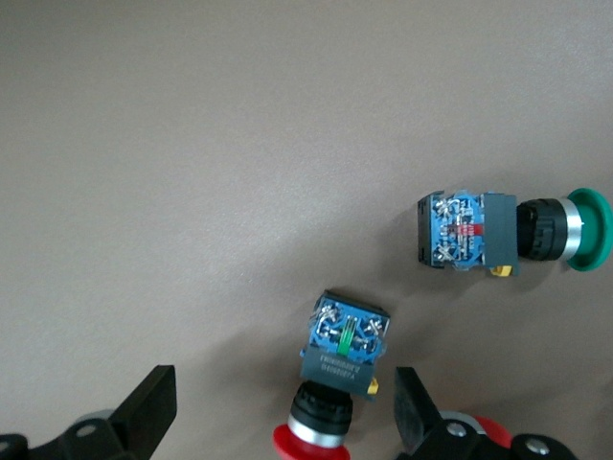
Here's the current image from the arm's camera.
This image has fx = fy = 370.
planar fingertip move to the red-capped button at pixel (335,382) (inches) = 0.9 to the right, 0.2 down
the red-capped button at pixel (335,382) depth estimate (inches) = 6.7
